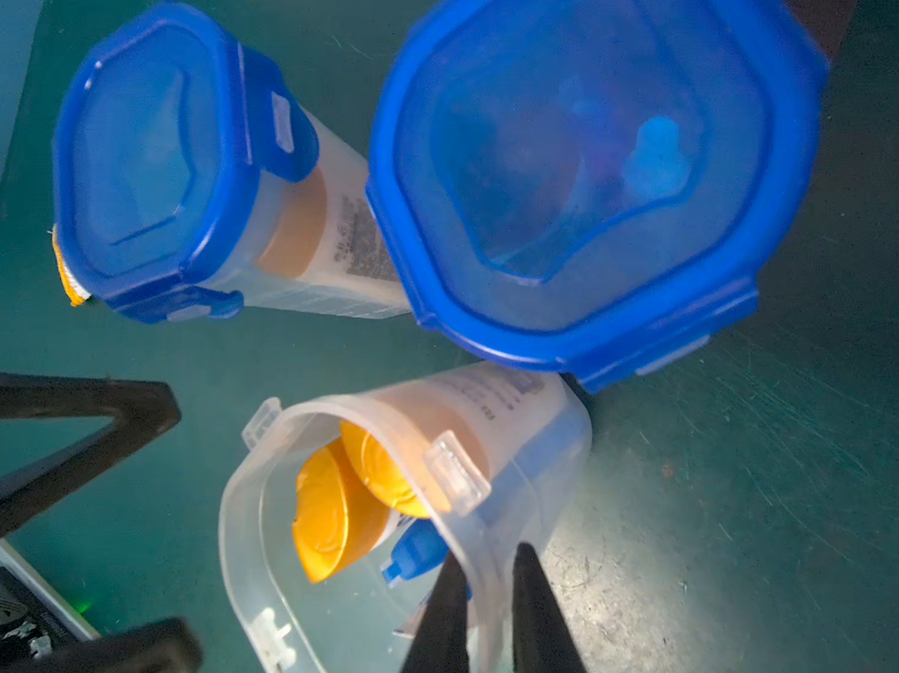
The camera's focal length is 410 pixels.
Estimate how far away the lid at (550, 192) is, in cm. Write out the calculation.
Actual size: about 8.3 cm
Edge pixels: (368, 192), (802, 192)
Apparent size = 802 - 368 = 434 px
Distance = focal length * actual size / apparent size = 410 * 8.3 / 434 = 7.8 cm
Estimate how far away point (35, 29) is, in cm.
43.0
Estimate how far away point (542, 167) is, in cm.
8.7
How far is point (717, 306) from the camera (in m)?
0.073
